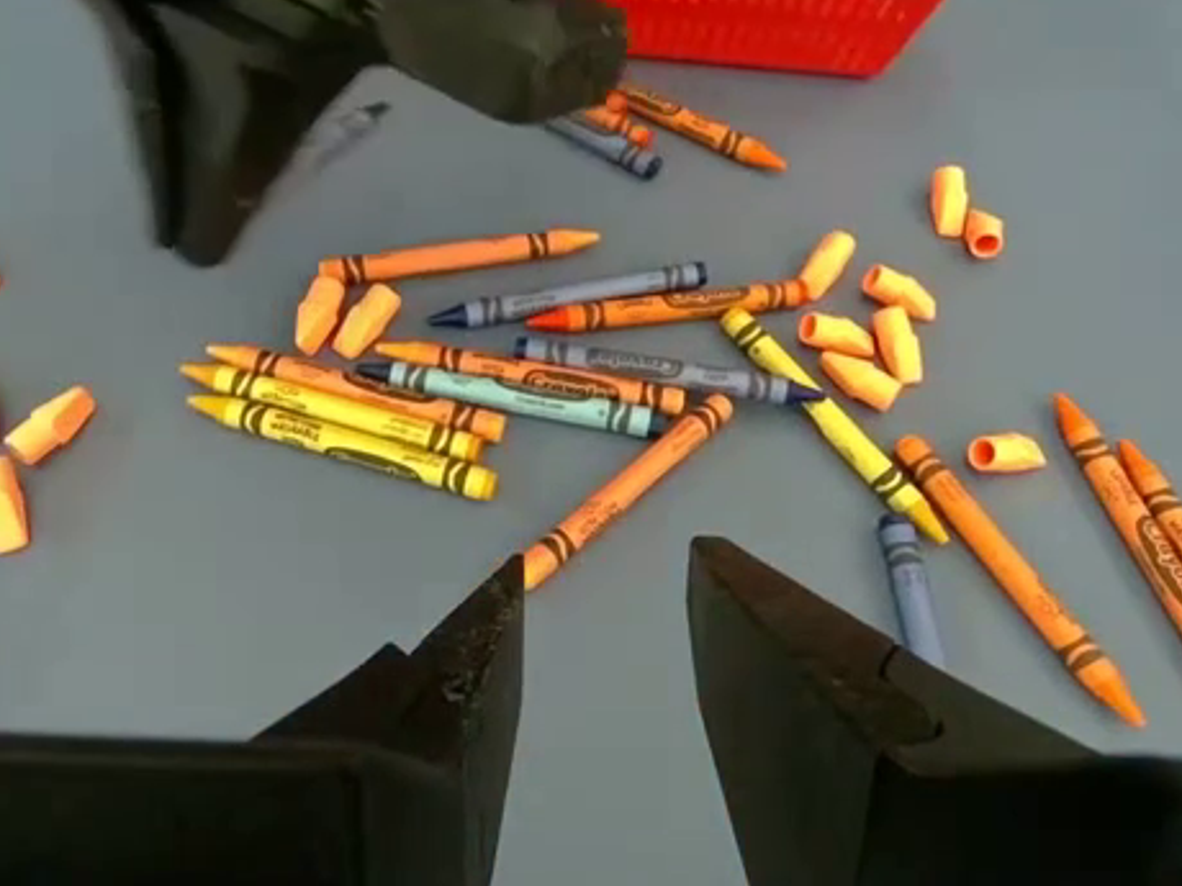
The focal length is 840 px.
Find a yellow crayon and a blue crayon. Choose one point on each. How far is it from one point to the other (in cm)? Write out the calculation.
Yellow crayon: pixel (890, 481), depth ~ 23.4 cm
Blue crayon: pixel (602, 414), depth ~ 24.1 cm
Offset across the image ~ 8.3 cm
Depth offset = 24.1 - 23.4 = 0.7 cm
Distance = sqrt(offset across the image**2 + depth offset**2) = sqrt(8.3**2 + 0.7**2) = 8.3 cm
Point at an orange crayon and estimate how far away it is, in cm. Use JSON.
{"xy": [1175, 586], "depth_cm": 22.2}
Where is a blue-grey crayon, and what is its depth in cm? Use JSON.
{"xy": [507, 309], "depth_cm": 26.0}
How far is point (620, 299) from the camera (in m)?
0.264
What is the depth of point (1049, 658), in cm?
21.7
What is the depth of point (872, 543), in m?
0.232
